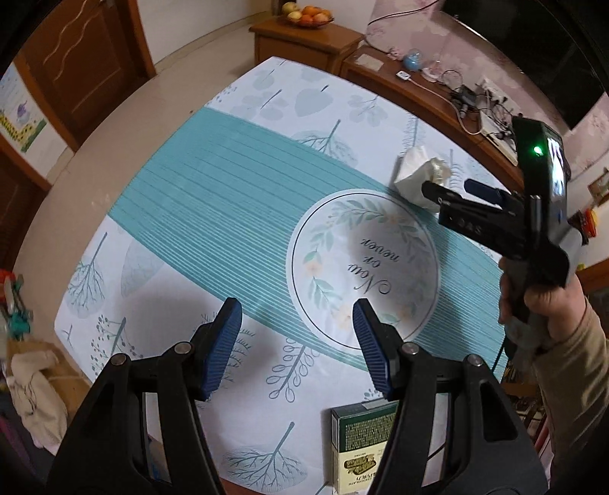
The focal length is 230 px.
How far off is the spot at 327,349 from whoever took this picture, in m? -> 0.231m
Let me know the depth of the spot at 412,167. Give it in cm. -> 31.3cm
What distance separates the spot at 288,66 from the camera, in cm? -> 38.4cm
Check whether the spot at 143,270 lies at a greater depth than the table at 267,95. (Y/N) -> N
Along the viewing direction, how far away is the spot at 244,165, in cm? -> 29.1cm
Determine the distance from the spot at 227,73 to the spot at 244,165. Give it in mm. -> 1577mm
